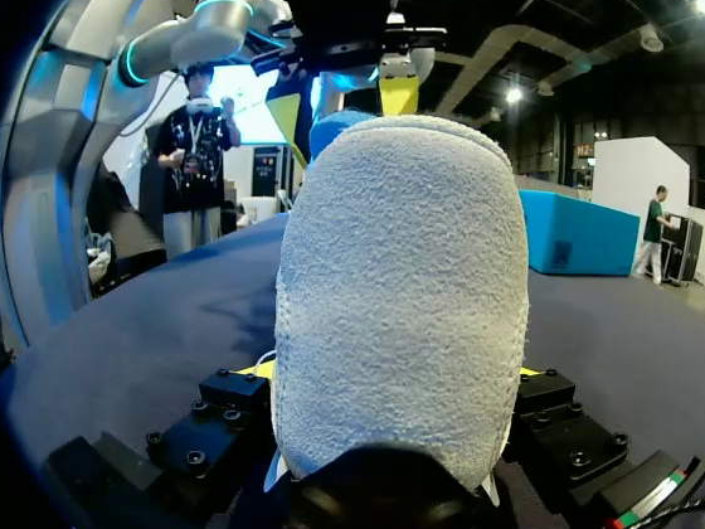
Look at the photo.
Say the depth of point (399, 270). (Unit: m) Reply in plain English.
The scene depth at point (399, 270) is 0.055 m.
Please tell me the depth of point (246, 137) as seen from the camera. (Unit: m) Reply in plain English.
In camera coordinates, point (246, 137) has a depth of 1.657 m.
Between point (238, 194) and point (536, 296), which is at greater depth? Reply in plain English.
Of point (238, 194) and point (536, 296), the one sitting further away is point (238, 194).
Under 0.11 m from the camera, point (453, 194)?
Yes
